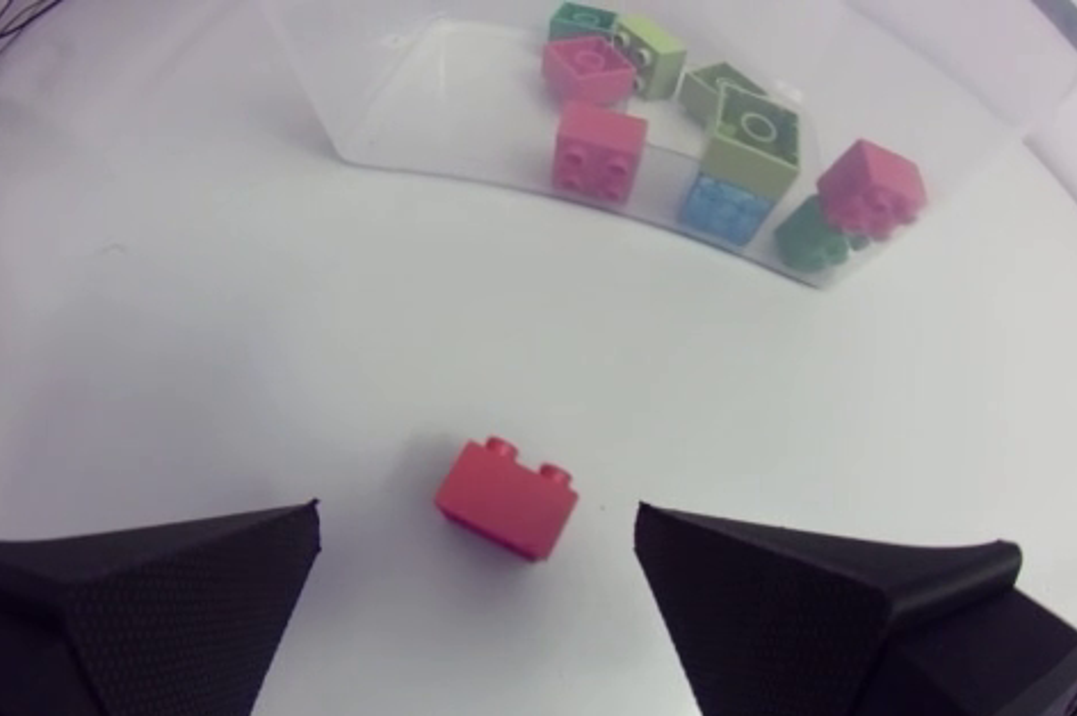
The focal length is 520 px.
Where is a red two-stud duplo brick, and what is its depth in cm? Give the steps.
Pixel: (509, 495)
Endpoints: (451, 467), (565, 524)
Size in the image = √((565 − 451)² + (524 − 467)²) = 127 px
Real size ≈ 3.2 cm
Depth = focal length × real size ÷ size in the image = 520 × 3.2 ÷ 127 = 13.1 cm
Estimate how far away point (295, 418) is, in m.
0.167
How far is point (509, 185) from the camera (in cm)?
19.9
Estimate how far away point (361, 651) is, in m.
0.139
